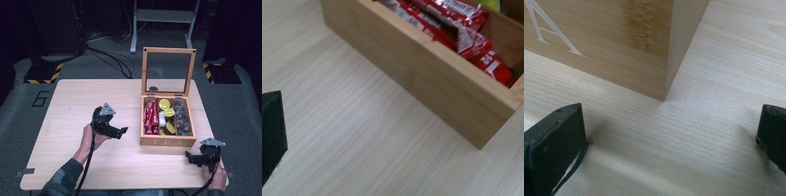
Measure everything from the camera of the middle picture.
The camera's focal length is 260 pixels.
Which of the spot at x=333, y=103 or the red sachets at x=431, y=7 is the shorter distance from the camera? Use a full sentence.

Between the spot at x=333, y=103 and the red sachets at x=431, y=7, the one closer to the camera is the red sachets at x=431, y=7.

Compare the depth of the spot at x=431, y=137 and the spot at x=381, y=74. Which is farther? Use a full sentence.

From the camera's viewpoint, the farther of the spot at x=431, y=137 and the spot at x=381, y=74 is the spot at x=381, y=74.

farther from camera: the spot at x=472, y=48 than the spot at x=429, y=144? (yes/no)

no

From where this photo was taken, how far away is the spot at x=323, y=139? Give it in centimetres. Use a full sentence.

From where the picture was taken, the spot at x=323, y=139 is about 23.2 centimeters away.

